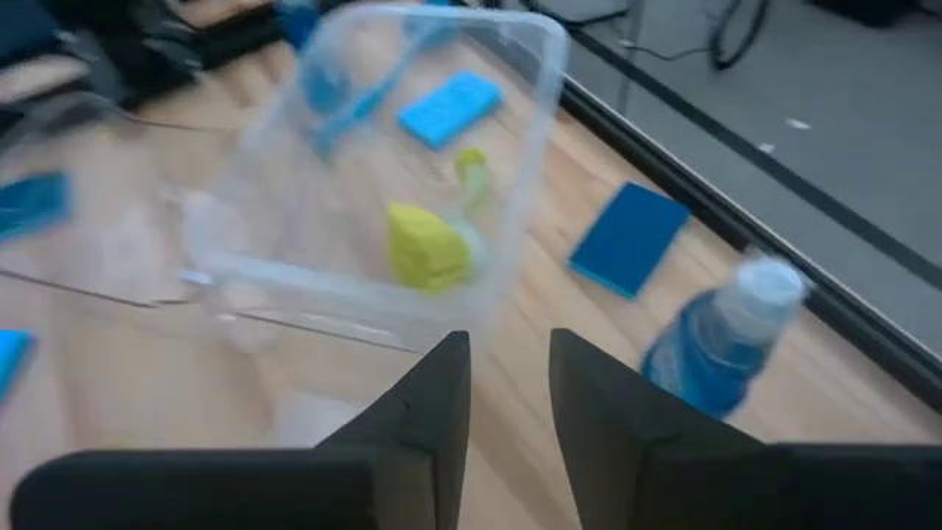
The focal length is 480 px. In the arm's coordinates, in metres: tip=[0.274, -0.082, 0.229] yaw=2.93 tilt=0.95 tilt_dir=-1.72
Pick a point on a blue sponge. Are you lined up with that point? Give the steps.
Blue sponge: pixel (629, 236)
Going straight down, the gripper lands at: (516, 504)
Error right in the picture ≈ 0.108 m
Error up in the picture ≈ 0.204 m
Picture right, in the arm's axes = (cos(yaw), sin(yaw)) = (cos(2.93), sin(2.93)) = (-0.978, 0.210)
Picture up, in the arm's axes = (-sin(yaw), cos(yaw)) = (-0.210, -0.978)
Move = error right · picture right + error up · picture up = 0.108 · (-0.978, 0.210) + 0.204 · (-0.210, -0.978) = (-0.148, -0.177) m
New position = tip + move = (0.274, -0.082) + (-0.148, -0.177) = (0.126, -0.259) m
Length of the move = √((-0.148)² + (-0.177)²) = 0.231 m
Lined up (within 0.02 m)? 0.231 ≥ 0.02, so no
